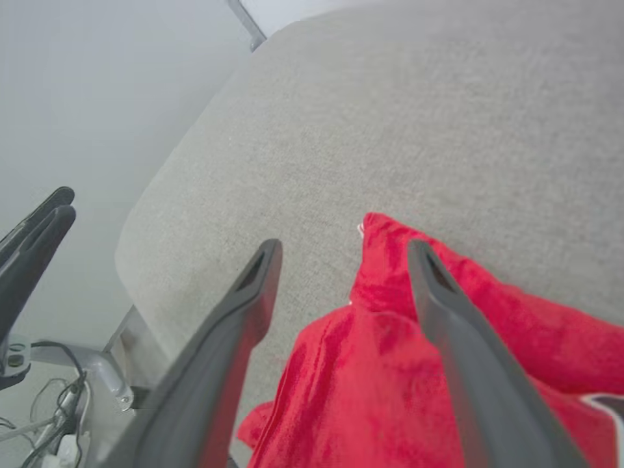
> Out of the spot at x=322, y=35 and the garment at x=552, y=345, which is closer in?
The garment at x=552, y=345 is nearer the lens.
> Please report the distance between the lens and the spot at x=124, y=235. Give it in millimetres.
Estimated at 482 millimetres.
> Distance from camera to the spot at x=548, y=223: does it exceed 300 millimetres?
No
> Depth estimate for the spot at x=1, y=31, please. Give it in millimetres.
The spot at x=1, y=31 sits about 650 millimetres away.
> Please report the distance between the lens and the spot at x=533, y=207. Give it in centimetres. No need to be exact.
Close to 17 centimetres.
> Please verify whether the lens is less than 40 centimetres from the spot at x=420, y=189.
Yes
